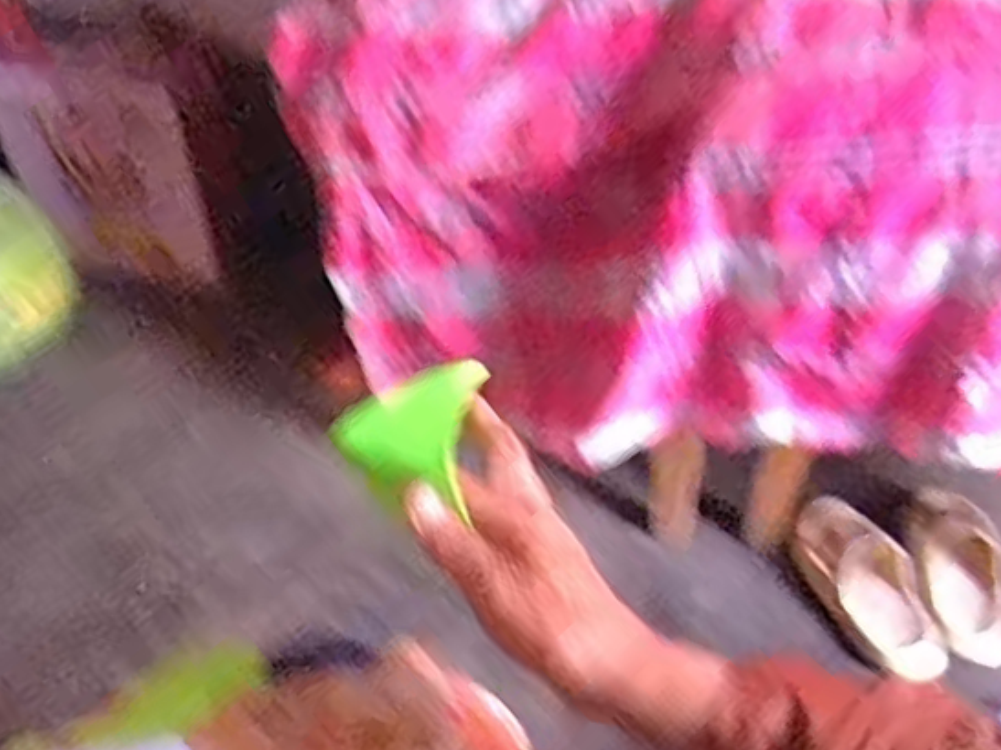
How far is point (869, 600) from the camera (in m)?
1.098
